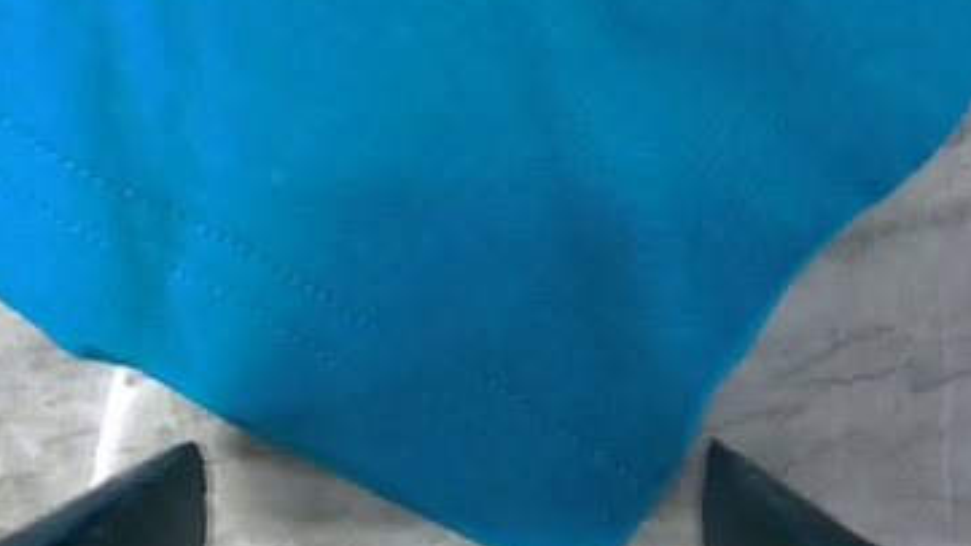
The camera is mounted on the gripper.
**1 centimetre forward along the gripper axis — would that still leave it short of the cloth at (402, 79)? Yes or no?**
Yes.

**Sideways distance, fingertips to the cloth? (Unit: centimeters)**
Left 0.6 centimetres.

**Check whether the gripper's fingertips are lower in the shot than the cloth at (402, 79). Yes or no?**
Yes.

